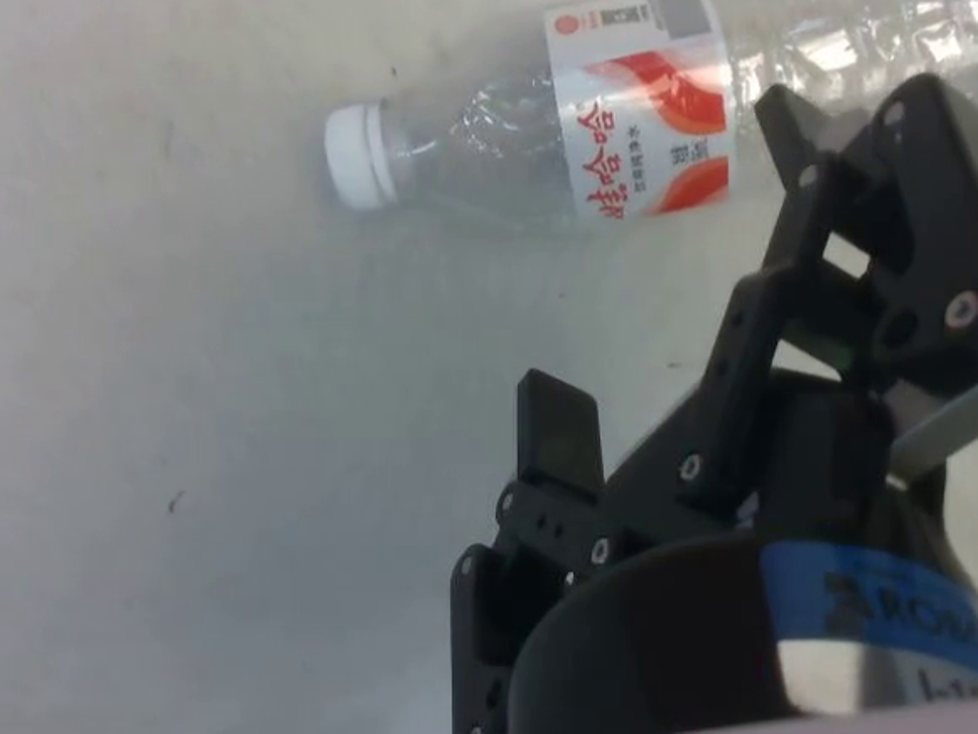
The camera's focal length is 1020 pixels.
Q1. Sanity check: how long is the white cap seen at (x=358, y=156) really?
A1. It comes to about 31 millimeters.

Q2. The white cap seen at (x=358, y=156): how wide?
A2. Best guess: 18 millimeters.

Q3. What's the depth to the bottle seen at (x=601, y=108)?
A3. Depth: 286 millimeters.

